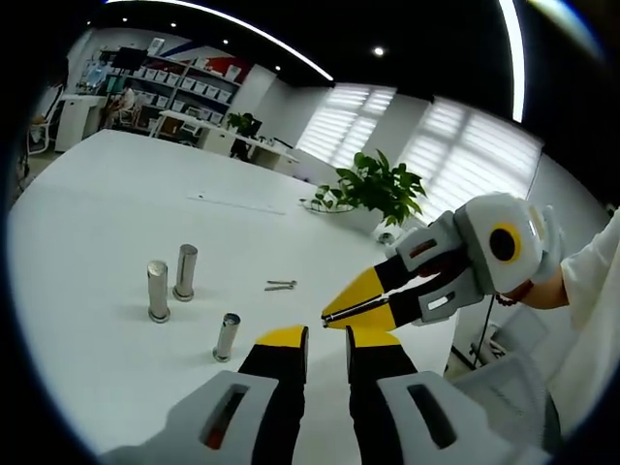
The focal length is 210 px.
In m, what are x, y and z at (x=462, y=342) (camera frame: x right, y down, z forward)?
(1.610, 1.223, 1.724)

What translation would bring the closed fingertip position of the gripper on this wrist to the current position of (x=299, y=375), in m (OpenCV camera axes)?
(-0.012, -0.007, -0.052)

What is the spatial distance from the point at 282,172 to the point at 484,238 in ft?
11.351

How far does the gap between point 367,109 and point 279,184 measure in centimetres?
312.8

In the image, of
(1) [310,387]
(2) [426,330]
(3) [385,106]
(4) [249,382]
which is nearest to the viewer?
(4) [249,382]

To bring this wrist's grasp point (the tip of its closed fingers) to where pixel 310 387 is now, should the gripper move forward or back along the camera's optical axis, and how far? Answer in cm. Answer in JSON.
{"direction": "forward", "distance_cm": 5.7}

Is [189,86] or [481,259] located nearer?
[481,259]

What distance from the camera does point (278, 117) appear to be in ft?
16.411

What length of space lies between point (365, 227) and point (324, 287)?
1.928 feet

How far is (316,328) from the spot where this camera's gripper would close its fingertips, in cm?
16.2

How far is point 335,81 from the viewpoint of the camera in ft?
12.160

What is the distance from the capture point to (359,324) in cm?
13.1

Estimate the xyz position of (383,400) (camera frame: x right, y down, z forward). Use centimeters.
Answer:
(1.8, 5.0, 4.6)

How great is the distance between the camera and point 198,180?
1.595 ft

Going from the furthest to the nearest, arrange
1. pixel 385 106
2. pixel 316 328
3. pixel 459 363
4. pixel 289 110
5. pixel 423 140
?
pixel 289 110, pixel 385 106, pixel 423 140, pixel 459 363, pixel 316 328

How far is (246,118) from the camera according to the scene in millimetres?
2890

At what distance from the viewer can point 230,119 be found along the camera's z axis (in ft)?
8.882

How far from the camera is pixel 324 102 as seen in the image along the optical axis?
3.881m

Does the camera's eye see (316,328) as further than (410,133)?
No

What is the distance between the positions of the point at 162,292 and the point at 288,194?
2.428 feet

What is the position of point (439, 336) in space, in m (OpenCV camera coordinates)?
(0.281, 0.242, 0.395)

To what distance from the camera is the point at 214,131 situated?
7.577ft

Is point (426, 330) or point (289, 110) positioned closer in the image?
point (426, 330)

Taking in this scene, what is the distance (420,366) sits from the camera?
10.73 inches

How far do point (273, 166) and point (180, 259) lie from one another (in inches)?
132.34

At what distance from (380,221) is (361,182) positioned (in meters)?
0.207

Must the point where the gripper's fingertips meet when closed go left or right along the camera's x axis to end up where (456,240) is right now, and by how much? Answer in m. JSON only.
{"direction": "right", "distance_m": 0.103}
